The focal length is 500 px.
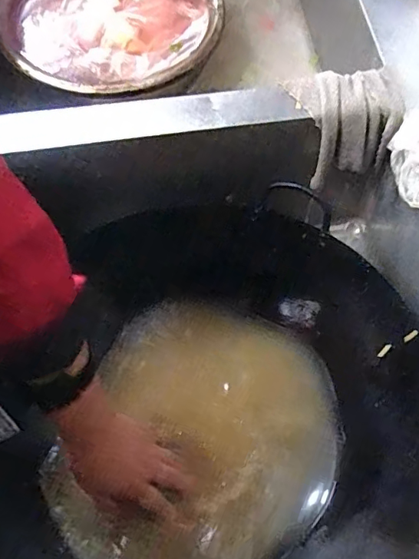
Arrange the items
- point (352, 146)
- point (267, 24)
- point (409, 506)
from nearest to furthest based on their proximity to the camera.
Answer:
point (409, 506) → point (352, 146) → point (267, 24)

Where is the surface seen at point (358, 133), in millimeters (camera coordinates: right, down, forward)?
(171, -163, 538)

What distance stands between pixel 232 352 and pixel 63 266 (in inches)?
10.66

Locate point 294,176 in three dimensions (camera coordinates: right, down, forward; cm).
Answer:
(10.5, -12.0, 58.0)

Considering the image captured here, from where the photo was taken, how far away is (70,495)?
572 millimetres

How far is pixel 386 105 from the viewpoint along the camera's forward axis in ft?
1.75

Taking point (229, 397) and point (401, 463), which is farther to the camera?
point (229, 397)

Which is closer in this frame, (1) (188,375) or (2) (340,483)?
(2) (340,483)

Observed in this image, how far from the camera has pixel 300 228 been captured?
0.60 m

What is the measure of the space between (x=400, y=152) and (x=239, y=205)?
0.20m

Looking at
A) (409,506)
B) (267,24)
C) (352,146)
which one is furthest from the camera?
(267,24)

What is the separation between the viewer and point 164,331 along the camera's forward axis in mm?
654

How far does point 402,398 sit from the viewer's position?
0.54m

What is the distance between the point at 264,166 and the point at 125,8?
1.493 feet

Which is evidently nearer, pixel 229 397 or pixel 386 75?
pixel 386 75

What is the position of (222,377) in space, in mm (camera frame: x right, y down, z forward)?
(22, 126, 636)

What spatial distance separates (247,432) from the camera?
24.03 inches

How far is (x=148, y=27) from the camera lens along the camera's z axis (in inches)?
32.39

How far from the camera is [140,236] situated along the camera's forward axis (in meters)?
0.64

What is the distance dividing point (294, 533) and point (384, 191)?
16.63 inches

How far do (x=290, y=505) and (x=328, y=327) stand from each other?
213mm

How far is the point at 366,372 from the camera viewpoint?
576 mm

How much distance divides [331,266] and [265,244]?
8.8 cm
